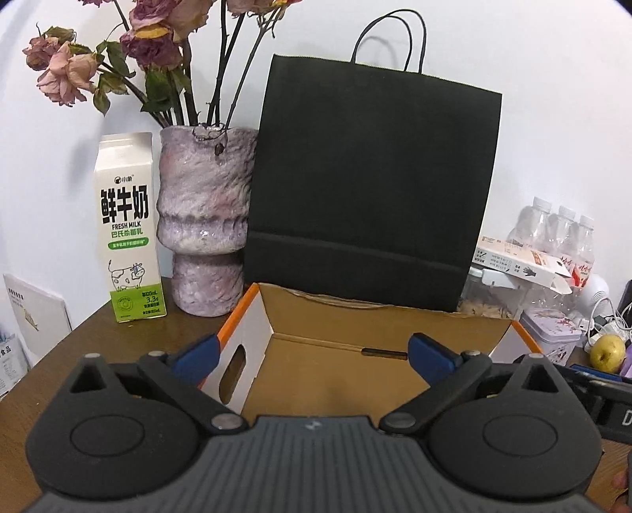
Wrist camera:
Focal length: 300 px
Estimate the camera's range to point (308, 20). 31.4 cm
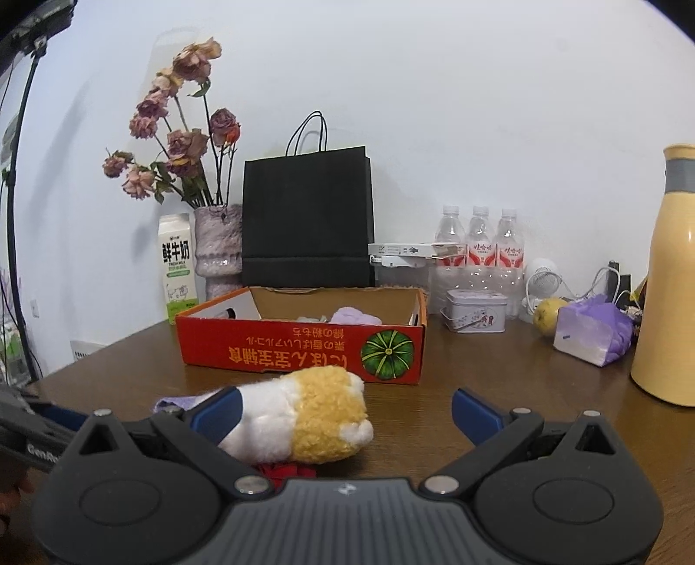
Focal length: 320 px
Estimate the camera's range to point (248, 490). 5.3 cm
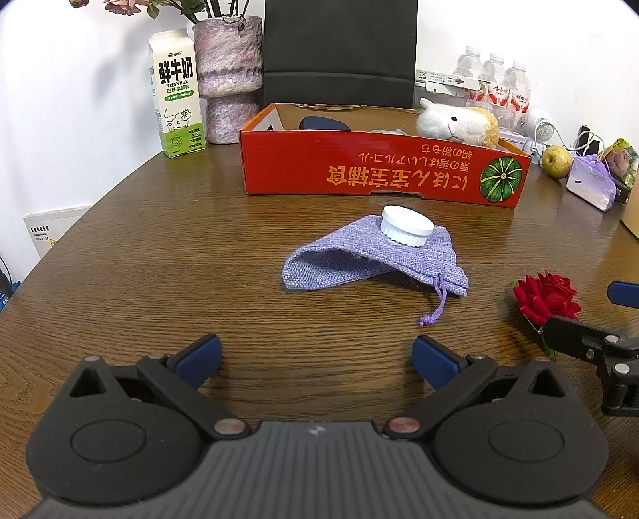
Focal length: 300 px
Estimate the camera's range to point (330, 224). 26.3 cm
